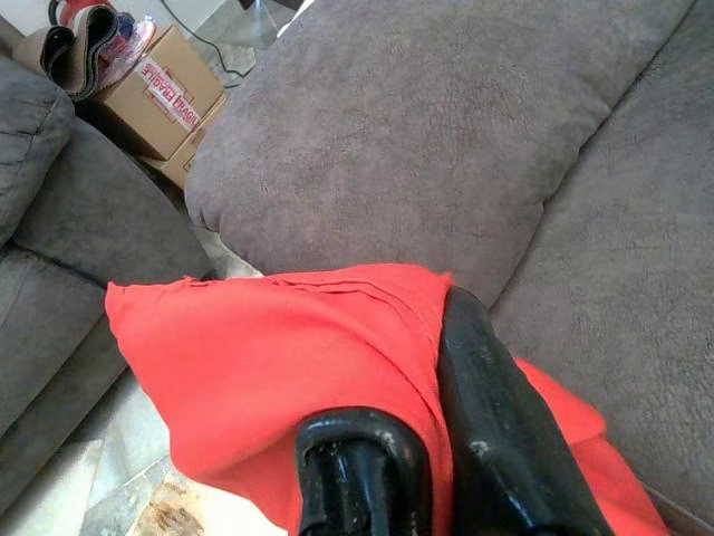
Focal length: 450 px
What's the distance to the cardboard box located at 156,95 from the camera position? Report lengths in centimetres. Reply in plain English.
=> Seen from the camera, the cardboard box located at 156,95 lies at a depth of 95.4 centimetres.
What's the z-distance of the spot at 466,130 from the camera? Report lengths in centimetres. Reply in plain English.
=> The range from the camera to the spot at 466,130 is 30.4 centimetres.
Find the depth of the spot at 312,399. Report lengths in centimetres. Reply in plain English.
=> The range from the camera to the spot at 312,399 is 6.3 centimetres.
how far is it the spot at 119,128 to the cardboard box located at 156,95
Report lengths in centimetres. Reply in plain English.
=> The distance from the spot at 119,128 to the cardboard box located at 156,95 is 11.1 centimetres.
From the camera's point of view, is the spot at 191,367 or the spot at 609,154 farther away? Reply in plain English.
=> Of the spot at 609,154 and the spot at 191,367, the more distant from the viewpoint is the spot at 609,154.
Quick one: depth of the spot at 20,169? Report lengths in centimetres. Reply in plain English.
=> The spot at 20,169 sits 67.2 centimetres from the camera.
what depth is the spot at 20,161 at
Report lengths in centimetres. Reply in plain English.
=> The estimated depth of the spot at 20,161 from the camera is 66.9 centimetres.
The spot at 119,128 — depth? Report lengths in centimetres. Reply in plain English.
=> In camera coordinates, the spot at 119,128 has a depth of 97.4 centimetres.
